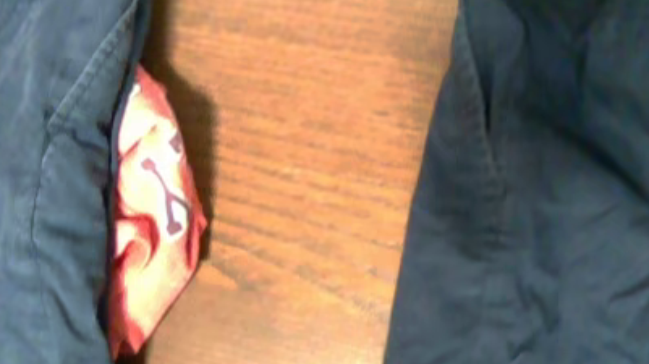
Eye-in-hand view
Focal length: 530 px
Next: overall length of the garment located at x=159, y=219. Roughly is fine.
about 13 cm
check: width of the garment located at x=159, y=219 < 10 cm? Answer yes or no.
yes
